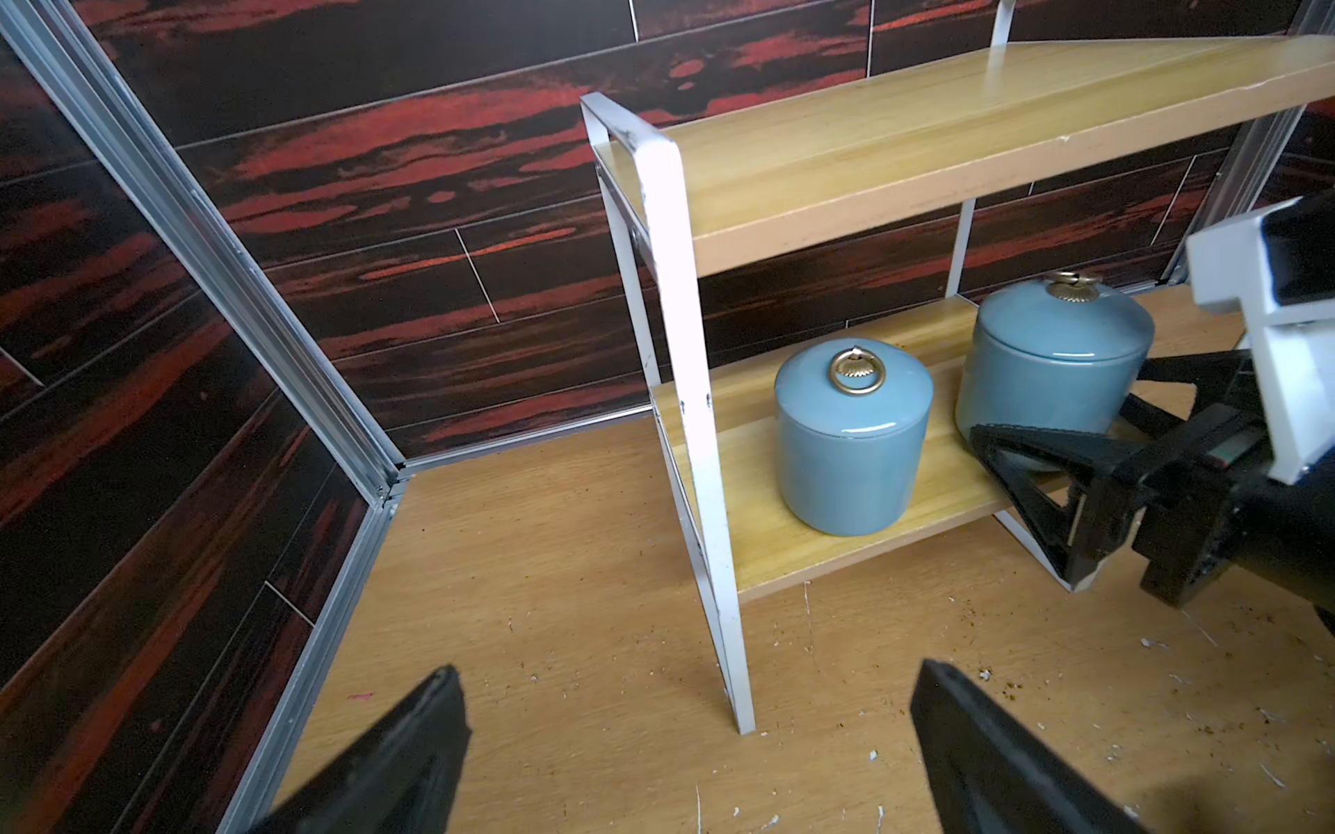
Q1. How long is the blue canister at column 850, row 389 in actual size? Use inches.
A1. 3.8

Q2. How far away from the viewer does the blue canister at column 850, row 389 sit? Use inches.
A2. 8.3

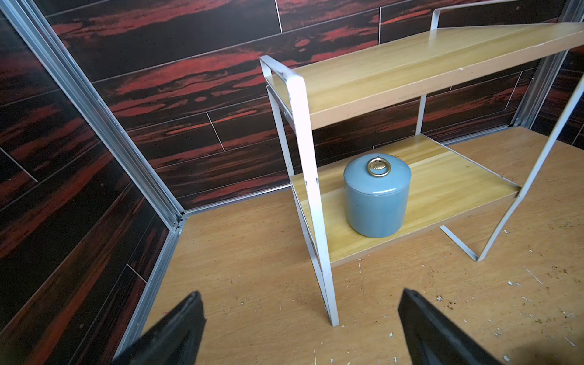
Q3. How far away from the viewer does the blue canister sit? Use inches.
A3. 8.5

